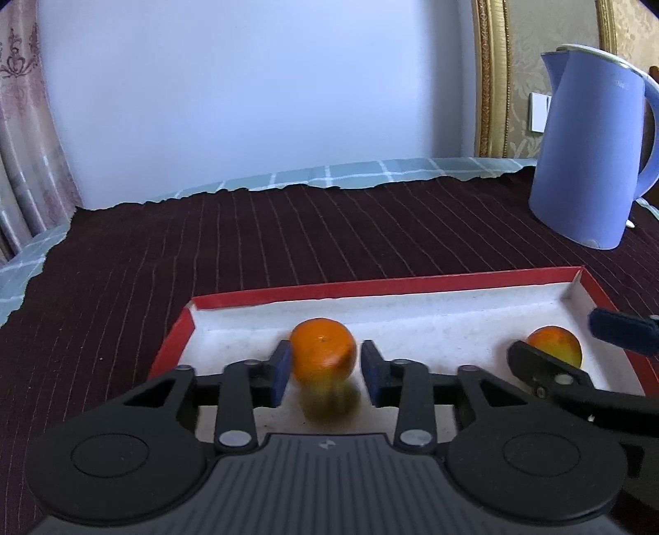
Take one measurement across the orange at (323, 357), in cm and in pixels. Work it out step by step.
True size: about 3.6 cm
Edge pixels: (321, 318), (325, 380)
Size in pixels = sqrt((325 - 321)^2 + (380 - 318)^2) = 62 px
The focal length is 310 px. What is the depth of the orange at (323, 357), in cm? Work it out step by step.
Distance = focal length * true size / size in pixels = 310 * 3.6 / 62 = 18.0 cm
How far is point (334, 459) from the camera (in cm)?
5.4
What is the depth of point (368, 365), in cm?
11.8
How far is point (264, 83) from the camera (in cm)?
61.3
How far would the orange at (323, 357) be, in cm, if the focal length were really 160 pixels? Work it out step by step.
Distance = focal length * true size / size in pixels = 160 * 3.6 / 62 = 9.3 cm
